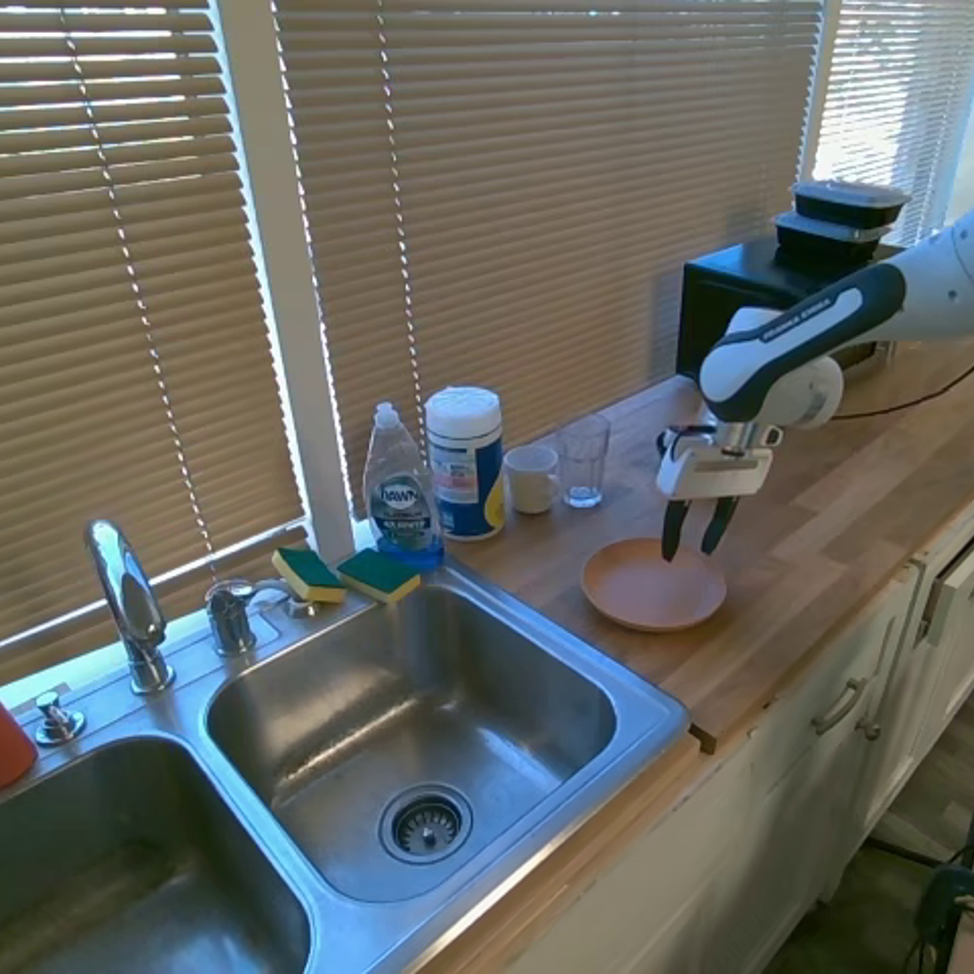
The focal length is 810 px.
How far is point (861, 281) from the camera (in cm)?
78.5
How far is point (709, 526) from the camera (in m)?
1.150
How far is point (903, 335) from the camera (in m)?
0.792
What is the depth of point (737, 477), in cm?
110.0
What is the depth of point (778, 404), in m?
0.908
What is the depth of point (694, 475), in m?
1.037
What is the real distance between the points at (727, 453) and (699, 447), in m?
0.053
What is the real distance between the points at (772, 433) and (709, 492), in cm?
11.6
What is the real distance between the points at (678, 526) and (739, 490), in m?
0.111
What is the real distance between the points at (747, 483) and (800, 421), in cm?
19.0
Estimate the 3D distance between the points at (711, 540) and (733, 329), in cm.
30.4
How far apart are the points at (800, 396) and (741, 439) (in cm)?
12.8
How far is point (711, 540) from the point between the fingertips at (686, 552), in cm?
4.4
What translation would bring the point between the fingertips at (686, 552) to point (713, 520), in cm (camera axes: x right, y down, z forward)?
4.0, -4.5, 1.3
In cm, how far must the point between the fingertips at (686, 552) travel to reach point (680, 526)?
7.1
